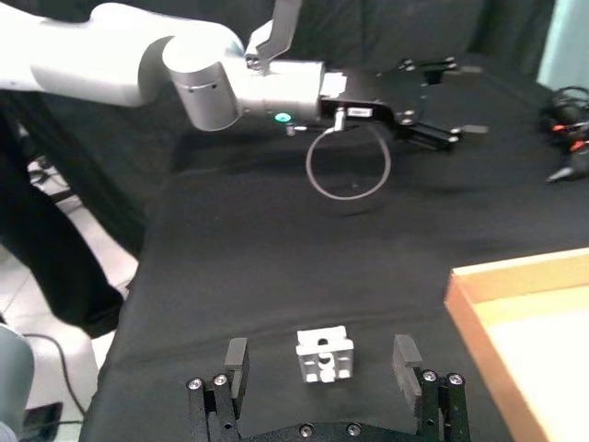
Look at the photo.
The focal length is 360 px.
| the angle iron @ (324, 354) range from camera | 22.7 centimeters |
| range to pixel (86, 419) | 25.4 centimeters |
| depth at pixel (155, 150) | 92.0 centimeters |
